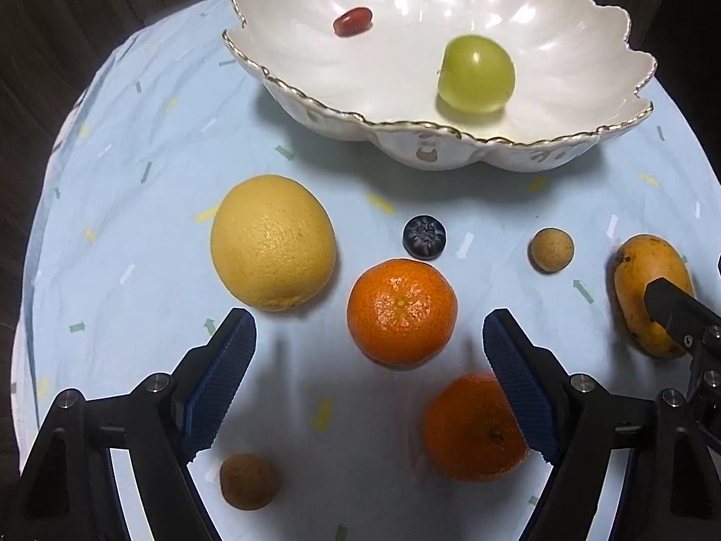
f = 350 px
Measured across, the tangerine comes to 0.044 meters.
Of the two, the scalloped bowl and the green fruit at x=476, y=74, the one nearest the camera is the scalloped bowl.
Comparing the red fruit at x=352, y=21 and the yellow citrus, the more distant object is the red fruit.
